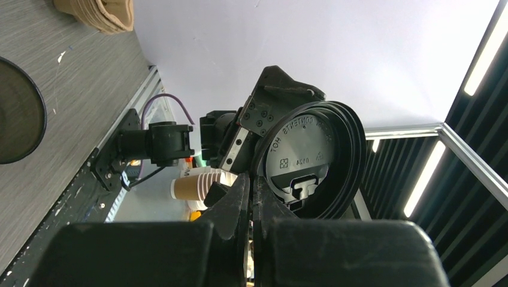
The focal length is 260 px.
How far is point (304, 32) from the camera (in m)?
0.696
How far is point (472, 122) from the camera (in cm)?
201.3
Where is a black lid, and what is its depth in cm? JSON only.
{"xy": [23, 119], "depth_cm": 24.3}
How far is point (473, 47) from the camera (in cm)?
72.9
